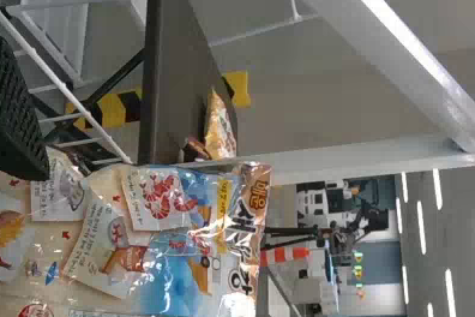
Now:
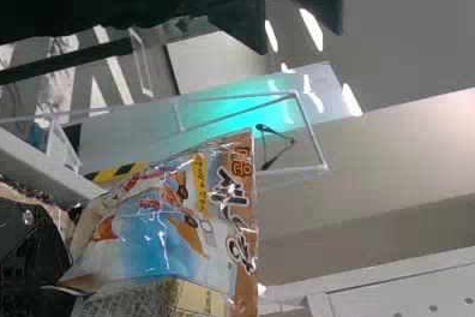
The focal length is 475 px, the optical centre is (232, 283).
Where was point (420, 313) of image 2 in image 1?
out of view
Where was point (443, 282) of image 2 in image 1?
out of view
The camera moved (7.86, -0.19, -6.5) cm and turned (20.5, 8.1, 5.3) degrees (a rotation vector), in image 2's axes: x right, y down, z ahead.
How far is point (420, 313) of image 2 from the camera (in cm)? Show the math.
In image 1: out of view, so can't triangulate
Depth ~ 32.9 cm
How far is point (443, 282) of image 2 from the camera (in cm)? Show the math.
In image 1: out of view, so can't triangulate
Depth ~ 34.1 cm
